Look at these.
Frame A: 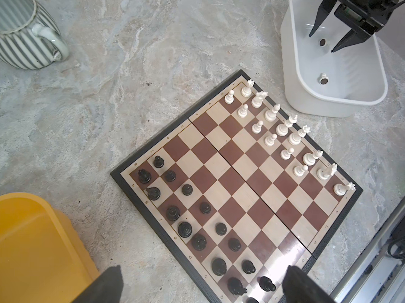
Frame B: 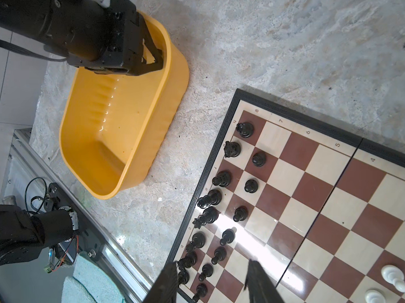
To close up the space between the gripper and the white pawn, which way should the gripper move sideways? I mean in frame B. right
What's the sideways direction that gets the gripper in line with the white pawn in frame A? right
